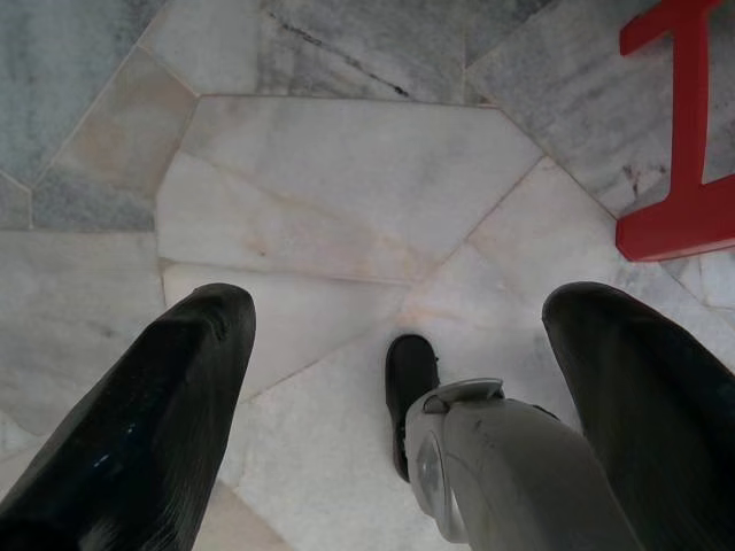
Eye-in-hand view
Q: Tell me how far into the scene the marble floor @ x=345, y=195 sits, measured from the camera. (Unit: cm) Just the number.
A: 64.0
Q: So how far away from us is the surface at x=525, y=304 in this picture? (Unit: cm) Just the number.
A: 64.0
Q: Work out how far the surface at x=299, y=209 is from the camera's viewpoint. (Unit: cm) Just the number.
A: 63.9
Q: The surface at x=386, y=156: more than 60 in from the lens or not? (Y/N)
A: N
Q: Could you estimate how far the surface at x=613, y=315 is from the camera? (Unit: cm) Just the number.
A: 8.0
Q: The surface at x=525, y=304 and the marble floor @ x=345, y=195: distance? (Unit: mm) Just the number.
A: 290
